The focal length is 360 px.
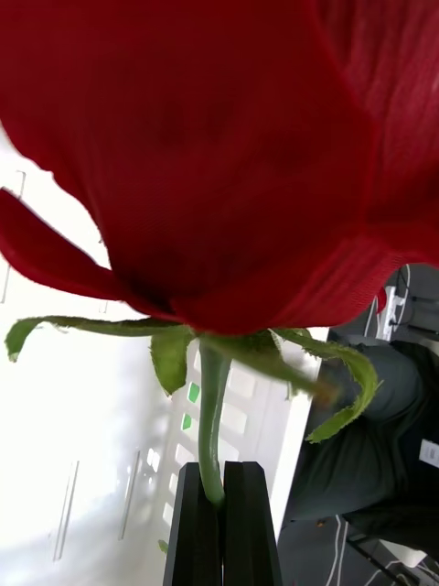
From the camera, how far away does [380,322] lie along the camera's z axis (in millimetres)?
1864

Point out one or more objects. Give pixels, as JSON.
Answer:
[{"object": "smooth plastic green stem", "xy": [212, 430]}, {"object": "red rose bloom", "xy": [209, 156]}]

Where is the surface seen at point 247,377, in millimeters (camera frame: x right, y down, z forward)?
(21, 55, 236)

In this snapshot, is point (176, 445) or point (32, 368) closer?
point (32, 368)

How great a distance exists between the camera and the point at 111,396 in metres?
0.250

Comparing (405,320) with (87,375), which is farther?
(405,320)

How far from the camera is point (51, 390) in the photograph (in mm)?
224

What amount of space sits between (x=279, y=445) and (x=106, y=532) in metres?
0.159

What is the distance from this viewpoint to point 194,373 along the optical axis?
0.273 metres

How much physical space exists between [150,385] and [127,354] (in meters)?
0.033

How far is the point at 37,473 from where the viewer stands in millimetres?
228

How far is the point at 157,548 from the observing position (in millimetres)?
284

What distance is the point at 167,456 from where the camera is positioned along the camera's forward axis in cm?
28.3

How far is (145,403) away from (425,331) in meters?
2.144

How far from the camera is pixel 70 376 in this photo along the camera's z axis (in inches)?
9.06

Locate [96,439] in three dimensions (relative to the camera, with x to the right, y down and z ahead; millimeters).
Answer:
(-82, 102, 249)

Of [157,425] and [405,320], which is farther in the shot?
[405,320]

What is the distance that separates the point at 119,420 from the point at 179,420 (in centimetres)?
4.7
